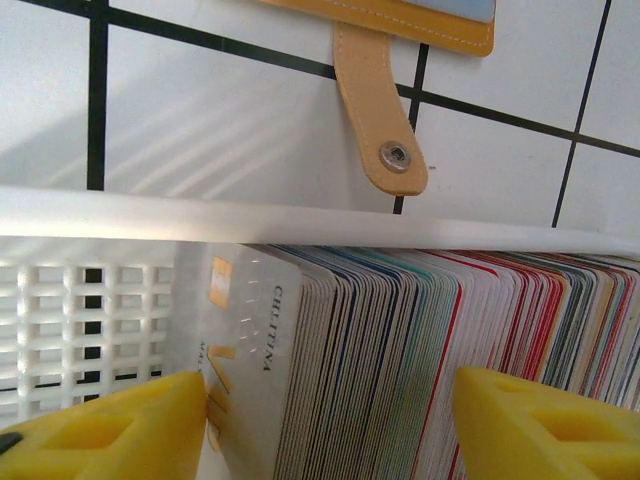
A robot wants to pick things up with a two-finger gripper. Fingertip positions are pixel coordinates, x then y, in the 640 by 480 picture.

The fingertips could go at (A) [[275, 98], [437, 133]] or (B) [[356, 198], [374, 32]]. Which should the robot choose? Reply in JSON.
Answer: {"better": "A", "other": "slips"}

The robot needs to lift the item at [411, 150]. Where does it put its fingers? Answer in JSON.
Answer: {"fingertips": [[303, 108], [418, 128]]}

